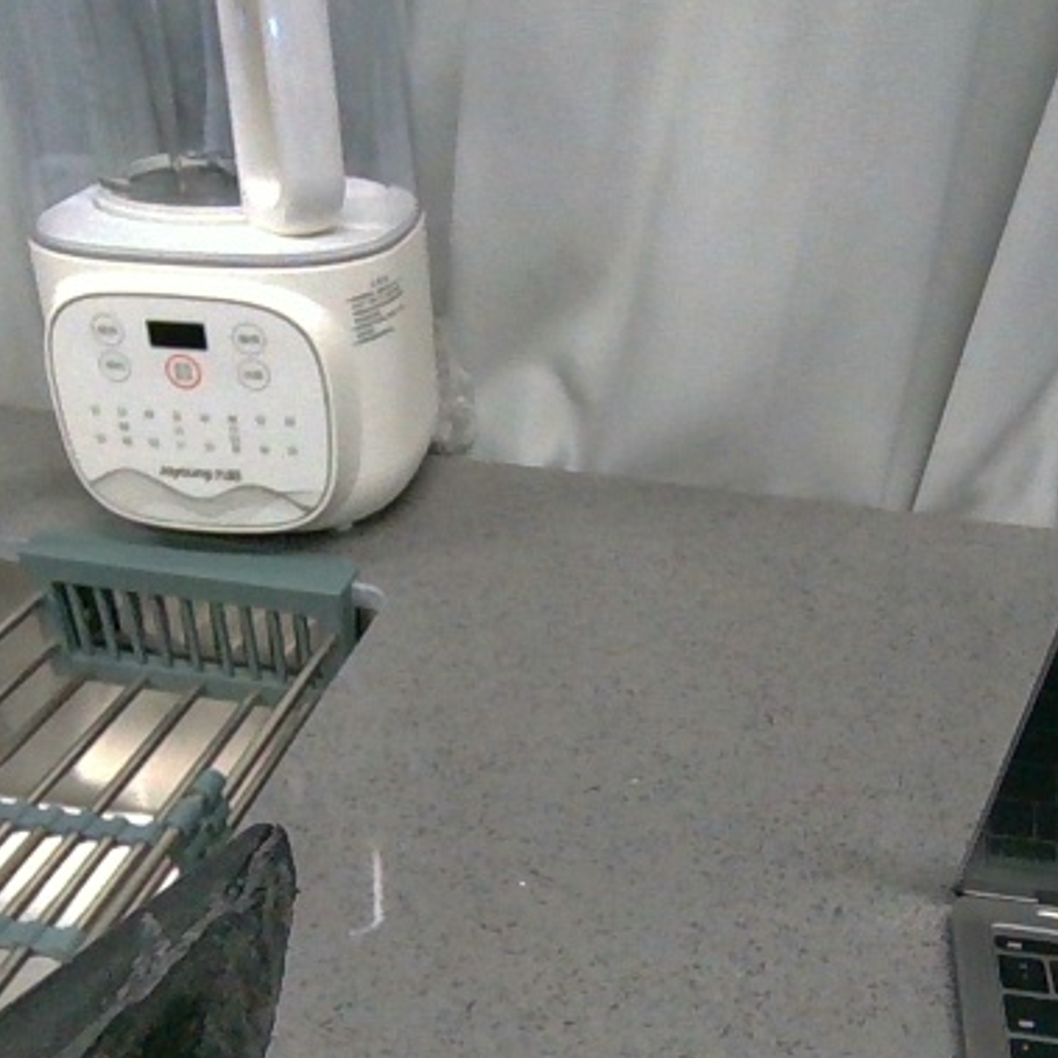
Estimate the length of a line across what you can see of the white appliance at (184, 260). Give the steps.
Real size ≈ 20.1 cm
Edge pixels: (37, 277), (423, 235)
Apparent size = sqrt((423 - 37)^2 + (277 - 235)^2) = 388 px
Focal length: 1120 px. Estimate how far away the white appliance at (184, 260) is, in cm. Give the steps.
Distance = focal length * real size / apparent size = 1120 * 20.1 / 388 = 58.0 cm
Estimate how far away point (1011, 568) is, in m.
0.689
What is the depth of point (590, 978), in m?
0.403
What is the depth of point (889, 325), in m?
0.670
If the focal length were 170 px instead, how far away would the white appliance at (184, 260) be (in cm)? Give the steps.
Distance = focal length * real size / apparent size = 170 * 20.1 / 388 = 8.8 cm
